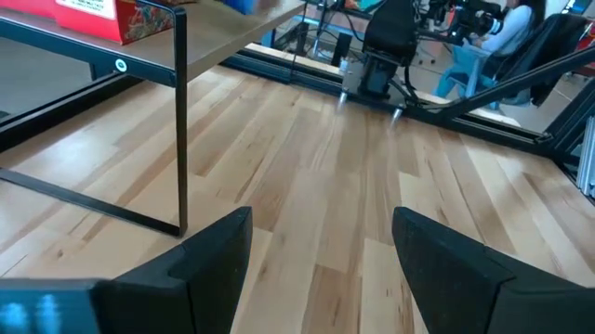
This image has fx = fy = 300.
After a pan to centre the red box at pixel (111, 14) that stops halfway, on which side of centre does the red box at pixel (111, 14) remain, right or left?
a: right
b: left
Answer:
b: left
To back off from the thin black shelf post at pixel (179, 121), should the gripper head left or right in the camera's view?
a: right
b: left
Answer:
a: right
